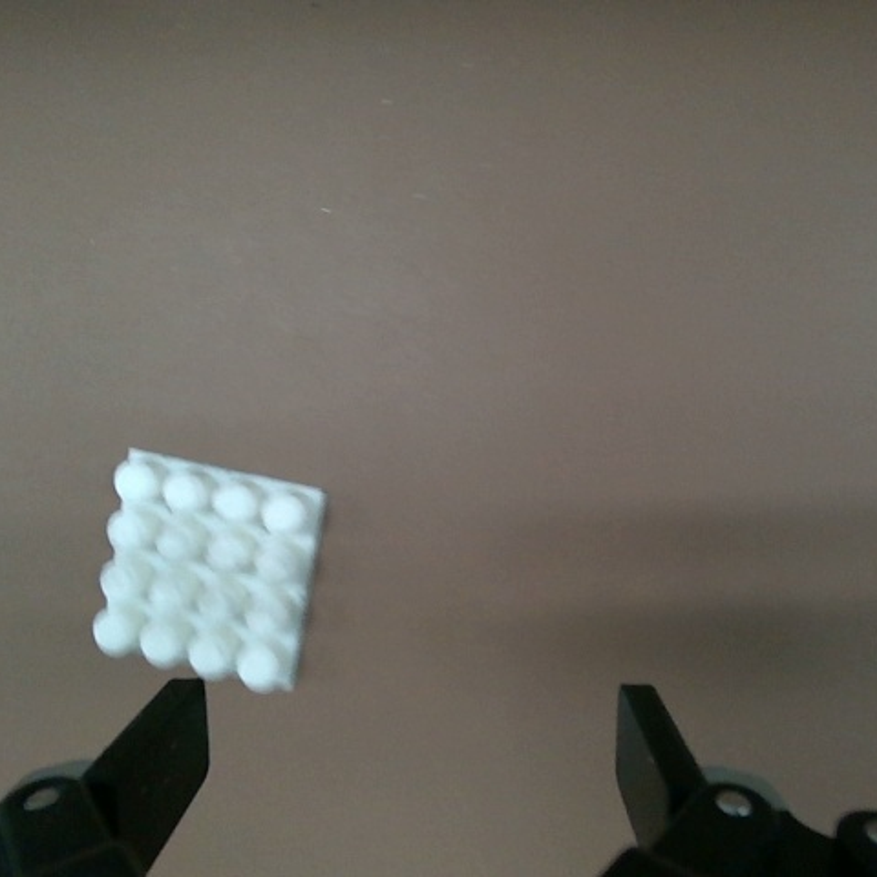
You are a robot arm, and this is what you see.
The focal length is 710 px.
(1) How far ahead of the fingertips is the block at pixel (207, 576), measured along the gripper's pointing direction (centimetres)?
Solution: 26.7 cm
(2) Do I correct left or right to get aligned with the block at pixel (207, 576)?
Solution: left
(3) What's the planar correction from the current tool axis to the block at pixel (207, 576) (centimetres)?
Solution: left 14.5 cm, down 5.5 cm
